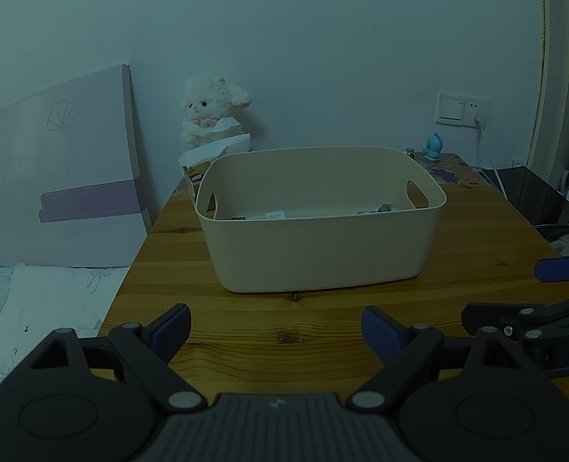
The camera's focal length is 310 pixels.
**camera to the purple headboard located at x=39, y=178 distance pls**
around 69.2 cm

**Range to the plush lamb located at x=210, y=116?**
around 62.2 cm

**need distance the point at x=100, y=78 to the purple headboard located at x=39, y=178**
around 35.4 cm

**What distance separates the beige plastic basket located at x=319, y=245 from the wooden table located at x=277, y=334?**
around 10.9 cm

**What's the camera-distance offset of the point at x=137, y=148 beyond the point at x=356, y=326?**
around 42.6 cm

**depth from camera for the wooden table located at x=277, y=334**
around 33.3 cm

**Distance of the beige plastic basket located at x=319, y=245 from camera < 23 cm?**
no

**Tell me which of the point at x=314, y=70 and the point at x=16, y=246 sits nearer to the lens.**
the point at x=314, y=70

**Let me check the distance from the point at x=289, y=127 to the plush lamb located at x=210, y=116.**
around 21.5 cm

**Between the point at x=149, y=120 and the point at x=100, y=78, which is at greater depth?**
the point at x=149, y=120

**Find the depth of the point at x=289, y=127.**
around 75.1 cm

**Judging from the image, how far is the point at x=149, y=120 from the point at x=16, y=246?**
around 67.8 cm

